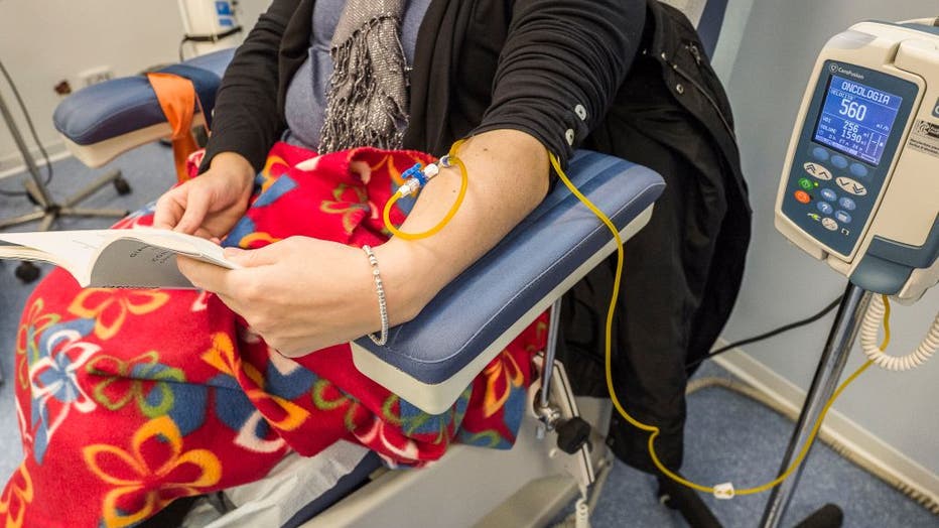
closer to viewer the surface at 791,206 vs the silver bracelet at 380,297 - The silver bracelet at 380,297.
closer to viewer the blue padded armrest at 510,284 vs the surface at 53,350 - The blue padded armrest at 510,284.
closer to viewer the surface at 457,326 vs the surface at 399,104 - The surface at 457,326.
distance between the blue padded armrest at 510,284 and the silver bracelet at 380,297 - 8.8 centimeters.
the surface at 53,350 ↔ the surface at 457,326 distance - 40.7 centimeters.
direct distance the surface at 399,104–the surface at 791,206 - 36.6 centimeters.
